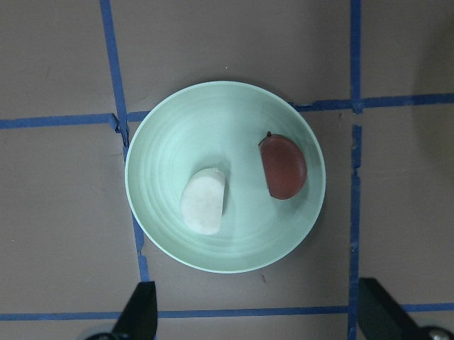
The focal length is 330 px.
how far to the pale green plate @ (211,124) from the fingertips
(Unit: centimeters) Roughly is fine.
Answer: 21 cm
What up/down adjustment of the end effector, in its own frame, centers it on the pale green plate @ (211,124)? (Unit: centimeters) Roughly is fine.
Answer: 9 cm up
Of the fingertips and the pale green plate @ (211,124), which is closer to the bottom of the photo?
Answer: the fingertips
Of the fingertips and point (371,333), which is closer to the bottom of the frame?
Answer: point (371,333)
